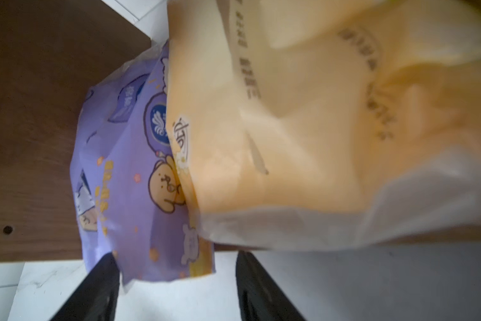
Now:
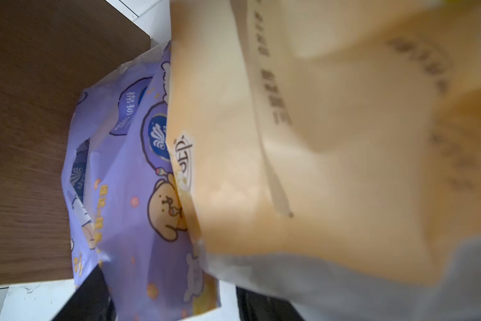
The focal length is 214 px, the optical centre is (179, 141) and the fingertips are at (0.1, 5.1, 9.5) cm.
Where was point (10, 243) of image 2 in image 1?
[27, 226]
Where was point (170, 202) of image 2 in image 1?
[168, 180]
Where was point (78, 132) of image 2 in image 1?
[86, 125]
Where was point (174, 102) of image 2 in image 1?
[173, 91]
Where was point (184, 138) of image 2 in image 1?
[181, 120]
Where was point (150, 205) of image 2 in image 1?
[150, 182]
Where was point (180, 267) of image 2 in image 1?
[177, 235]
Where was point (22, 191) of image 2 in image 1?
[36, 179]
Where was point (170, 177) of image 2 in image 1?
[168, 158]
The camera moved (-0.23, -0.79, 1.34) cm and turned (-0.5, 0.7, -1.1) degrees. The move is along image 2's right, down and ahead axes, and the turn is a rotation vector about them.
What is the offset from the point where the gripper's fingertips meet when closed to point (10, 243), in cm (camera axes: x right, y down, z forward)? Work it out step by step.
In image 1: (27, 226)
Lens distortion: small
Without the rotation = (27, 226) rotated by (0.5, -0.7, 1.1) degrees = (22, 222)
Shift in y = 222 − 243 = -21 px
Pixels from centre = 222 − 141 = 81 px
Depth = (focal length × move down − pixels from centre × move ahead) / shift = (214 × (-0.79) − 81 × 1.34) / (-21) = (-169.06 − 108.54) / (-21) = -277.6 / (-21) = 13.2 cm
Right of the camera ≈ -10.5 cm
Down from the camera ≈ 5.9 cm
From the fingertips = (right, down, depth) − fingertips = (-10.5, 5.9, 13.2) − (0.1, 5.1, 9.5) = (-10.6, 0.8, 3.7) cm
Would the fingertips close on that exact spot? no
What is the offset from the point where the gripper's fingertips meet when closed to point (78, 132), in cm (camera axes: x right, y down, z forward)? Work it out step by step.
In image 1: (86, 125)
Lens distortion: small, but non-square pixels can throw off triangulation
Estimated depth ≈ 15.1 cm
Right of the camera = (x − centre x) × depth / focal length = (78 − 179) × 15.1 / 214 = -7.1 cm
Down from the camera = (y − centre y) × depth / focal length = (132 − 141) × 15.1 / 214 = -0.6 cm
From the fingertips = (right, down, depth) − fingertips = (-7.1, -0.6, 15.1) − (0.1, 5.1, 9.5) = (-7.2, -5.7, 5.6) cm
Would the fingertips close on that exact spot? no
